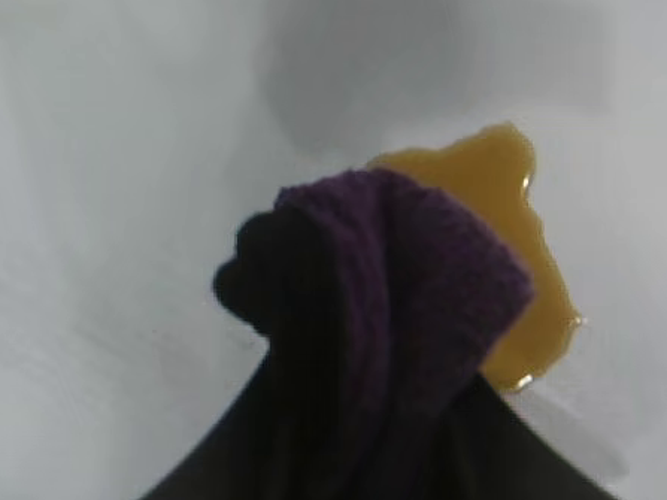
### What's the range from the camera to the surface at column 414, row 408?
The surface at column 414, row 408 sits about 3.8in away.

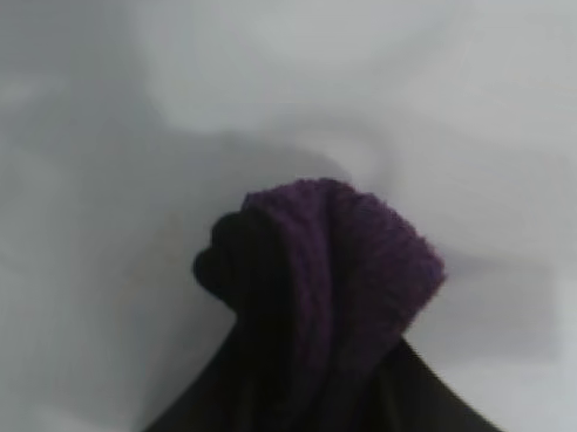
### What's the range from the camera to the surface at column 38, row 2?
The surface at column 38, row 2 sits about 5.5in away.

